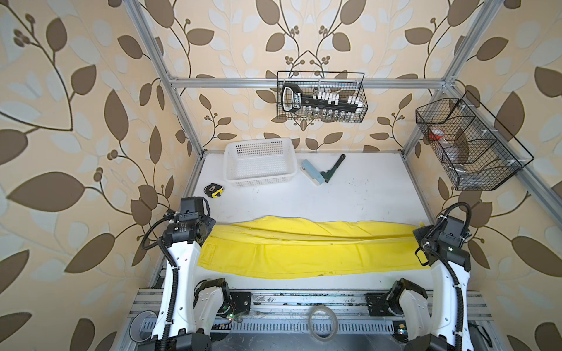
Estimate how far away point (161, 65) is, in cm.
86.9
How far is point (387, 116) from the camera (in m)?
1.088
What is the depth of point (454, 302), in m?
0.447
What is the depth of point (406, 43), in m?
0.830
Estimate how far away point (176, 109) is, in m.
1.018
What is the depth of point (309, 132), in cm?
116.3
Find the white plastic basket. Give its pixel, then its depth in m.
(268, 162), 1.185 m
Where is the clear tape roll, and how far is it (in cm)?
(335, 326), 71.5 cm
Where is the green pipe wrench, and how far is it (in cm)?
(327, 174), 111.2 cm
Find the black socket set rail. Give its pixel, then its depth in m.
(293, 97), 0.860 m
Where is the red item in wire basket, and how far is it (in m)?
(431, 136), 0.837 m
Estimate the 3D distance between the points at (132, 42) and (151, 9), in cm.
13.3
